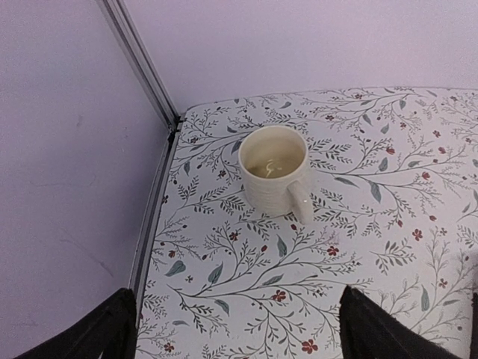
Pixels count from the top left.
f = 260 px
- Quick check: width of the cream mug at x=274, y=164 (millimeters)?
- Edge to edge, the cream mug at x=274, y=164 spans 83 mm.
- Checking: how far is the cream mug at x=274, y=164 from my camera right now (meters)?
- From the lens, the cream mug at x=274, y=164 is about 0.377 m away.
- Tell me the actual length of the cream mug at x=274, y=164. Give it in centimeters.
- A ruler laid along the cream mug at x=274, y=164 would read about 12.2 cm.
